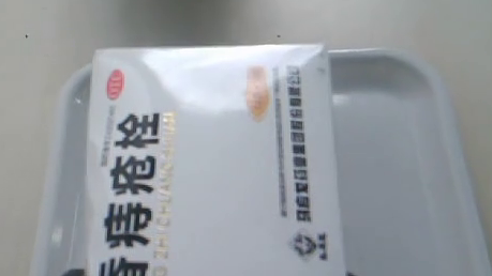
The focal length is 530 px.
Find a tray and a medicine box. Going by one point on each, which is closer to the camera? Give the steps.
Tray: pixel (427, 214), depth ≈ 23.8 cm
Medicine box: pixel (212, 236), depth ≈ 9.9 cm
Compare the depths: 9.9 < 23.8
Closer: medicine box
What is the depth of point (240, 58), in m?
0.114
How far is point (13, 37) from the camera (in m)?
0.299
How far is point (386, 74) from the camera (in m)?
0.270
